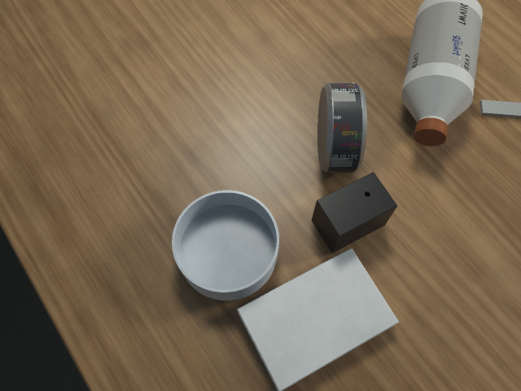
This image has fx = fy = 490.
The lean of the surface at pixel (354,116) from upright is 73°.
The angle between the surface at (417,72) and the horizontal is 51°.
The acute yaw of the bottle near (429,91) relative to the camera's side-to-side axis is 75°.
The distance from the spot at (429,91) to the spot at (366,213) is 14 cm.
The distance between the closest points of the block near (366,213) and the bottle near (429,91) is 7 cm.
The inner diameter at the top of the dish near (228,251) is 9 cm.
